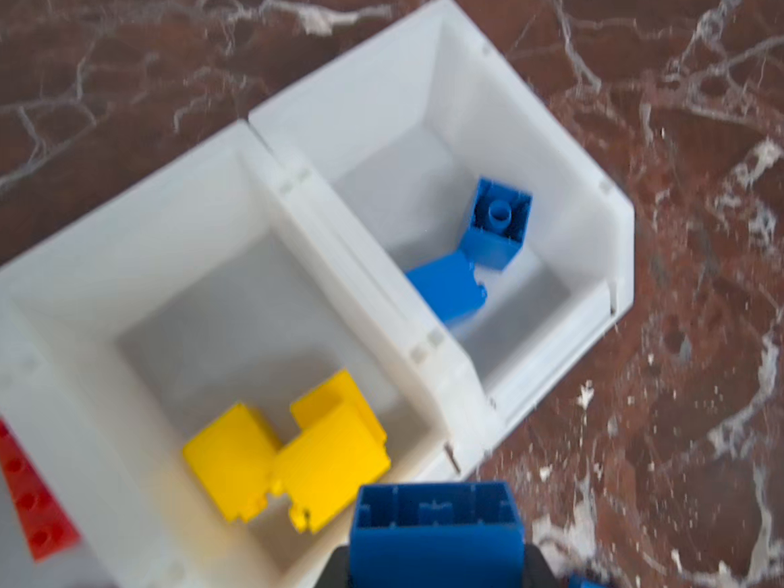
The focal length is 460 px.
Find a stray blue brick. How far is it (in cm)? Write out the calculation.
Location: (444, 282)
Endpoints: (435, 260), (463, 316)
Size in pixels = √((463 − 435)² + (316 − 260)²) = 63 px
Actual size ≈ 3.2 cm
Depth = focal length × actual size / size in pixels = 460 × 3.2 / 63 = 23.4 cm
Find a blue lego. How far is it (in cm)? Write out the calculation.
Location: (502, 206)
Endpoints: (469, 217), (525, 233)
Size in pixels = √((525 − 469)² + (233 − 217)²) = 58 px
Actual size ≈ 3.3 cm
Depth = focal length × actual size / size in pixels = 460 × 3.3 / 58 = 26.2 cm
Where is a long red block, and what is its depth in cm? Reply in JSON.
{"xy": [44, 521], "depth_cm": 20.3}
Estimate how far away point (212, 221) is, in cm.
22.4
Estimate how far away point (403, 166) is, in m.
0.292
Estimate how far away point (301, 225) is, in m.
0.194
